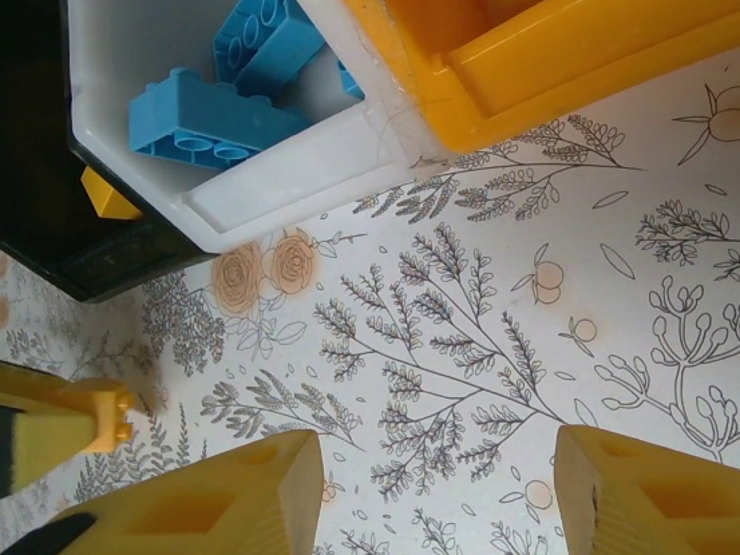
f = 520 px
Q1. Along the approach vector, what's the offset from the TCP to the black tray at pixel (x=40, y=199) in centimetres? Roughly is fine.
A1. 19 centimetres

Q2. Should the end effector go left or right so it's aligned with the black tray at pixel (x=40, y=199)?
A2. left

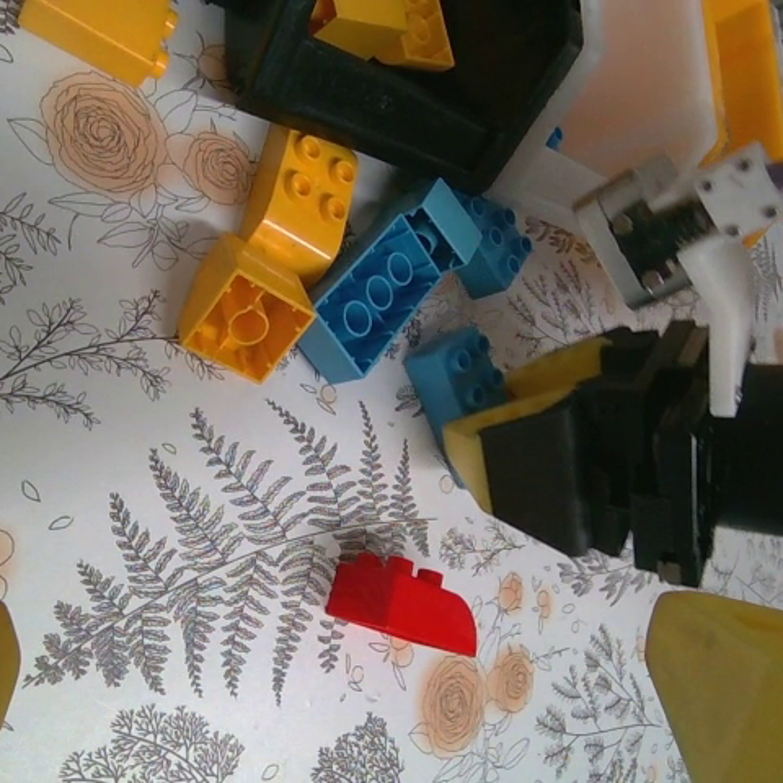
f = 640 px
Q3. Along the approach vector, what's the offset from the TCP to the small red sloped plastic brick at pixel (x=403, y=601) in centimetres? Roughly is fine.
A3. 9 centimetres

Q4. Should the end effector go left or right so it's aligned with the small red sloped plastic brick at pixel (x=403, y=601)?
A4. right

